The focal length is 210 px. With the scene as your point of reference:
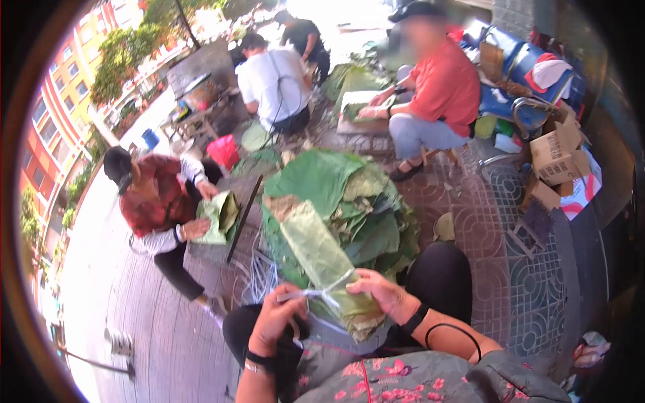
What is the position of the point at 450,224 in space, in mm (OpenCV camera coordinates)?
(605, 109, 941)

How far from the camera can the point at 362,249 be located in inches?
25.93

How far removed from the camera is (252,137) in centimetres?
167.9

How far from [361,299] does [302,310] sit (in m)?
0.12

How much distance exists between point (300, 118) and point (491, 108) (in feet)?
3.92

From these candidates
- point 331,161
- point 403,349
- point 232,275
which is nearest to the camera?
point 403,349

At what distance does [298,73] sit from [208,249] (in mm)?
1061

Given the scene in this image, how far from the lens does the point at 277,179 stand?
2.327 feet

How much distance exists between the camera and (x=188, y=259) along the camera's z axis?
114.4 centimetres

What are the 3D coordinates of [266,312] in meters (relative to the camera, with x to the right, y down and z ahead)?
(-0.126, 0.207, 0.336)

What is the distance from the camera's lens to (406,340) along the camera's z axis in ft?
1.13

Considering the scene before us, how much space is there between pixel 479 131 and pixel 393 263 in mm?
1232

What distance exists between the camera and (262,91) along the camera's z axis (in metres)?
1.02

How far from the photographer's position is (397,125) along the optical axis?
811 millimetres

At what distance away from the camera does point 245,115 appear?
1974 millimetres

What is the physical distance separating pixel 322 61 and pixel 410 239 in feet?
6.46

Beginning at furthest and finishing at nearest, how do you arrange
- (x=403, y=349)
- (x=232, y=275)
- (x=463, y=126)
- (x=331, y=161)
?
(x=232, y=275)
(x=463, y=126)
(x=331, y=161)
(x=403, y=349)

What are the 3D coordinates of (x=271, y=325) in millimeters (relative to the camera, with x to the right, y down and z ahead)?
(-115, 227, 323)

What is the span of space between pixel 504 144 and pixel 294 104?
1496 millimetres

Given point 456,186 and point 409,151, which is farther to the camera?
point 456,186

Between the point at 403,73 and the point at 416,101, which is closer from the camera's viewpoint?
the point at 416,101

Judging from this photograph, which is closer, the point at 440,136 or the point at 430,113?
the point at 430,113

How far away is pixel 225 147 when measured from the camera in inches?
56.89
